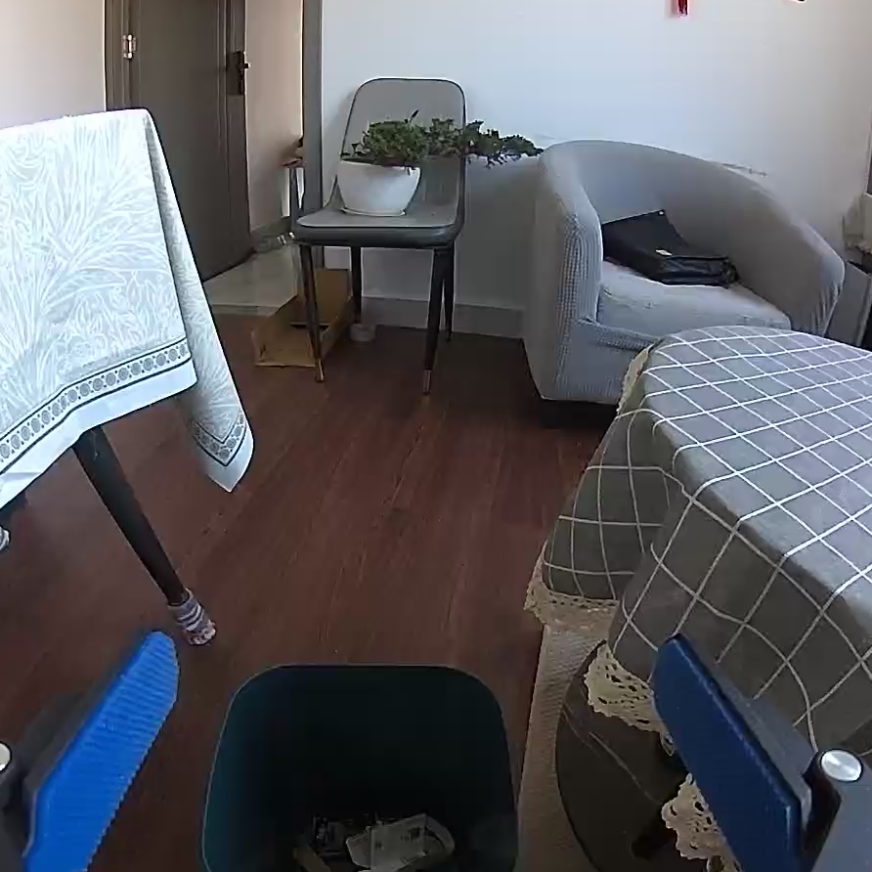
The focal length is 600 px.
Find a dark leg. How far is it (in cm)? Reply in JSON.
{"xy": [309, 278], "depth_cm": 150.7}
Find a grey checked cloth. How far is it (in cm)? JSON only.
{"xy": [863, 547], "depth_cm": 25.0}
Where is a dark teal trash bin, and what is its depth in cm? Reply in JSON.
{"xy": [315, 741], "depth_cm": 54.0}
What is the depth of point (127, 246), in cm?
48.1
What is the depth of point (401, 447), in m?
1.34
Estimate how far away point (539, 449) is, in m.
1.33
